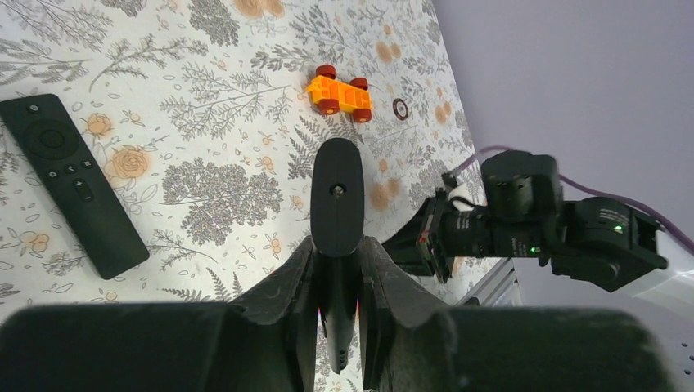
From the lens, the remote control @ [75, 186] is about 0.27 m away.
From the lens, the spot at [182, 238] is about 0.33 m away.
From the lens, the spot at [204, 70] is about 0.38 m away.
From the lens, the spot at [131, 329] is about 0.03 m away.
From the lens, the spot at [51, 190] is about 0.26 m away.
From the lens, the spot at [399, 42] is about 0.66 m away.
